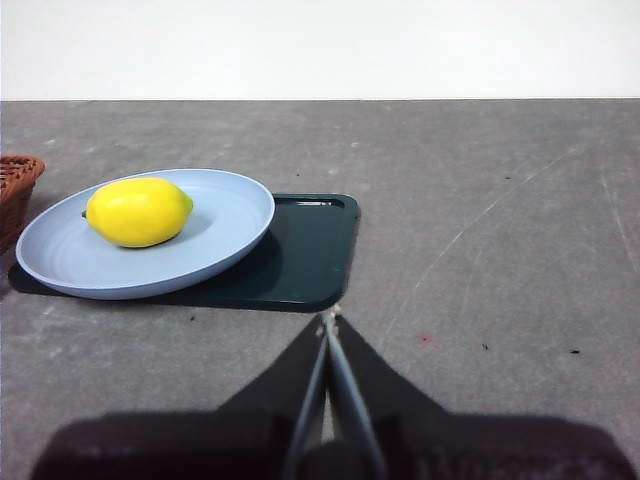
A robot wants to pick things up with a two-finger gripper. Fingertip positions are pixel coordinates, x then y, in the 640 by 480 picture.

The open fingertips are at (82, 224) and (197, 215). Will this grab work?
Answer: Yes

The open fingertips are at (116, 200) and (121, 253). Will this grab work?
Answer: Yes

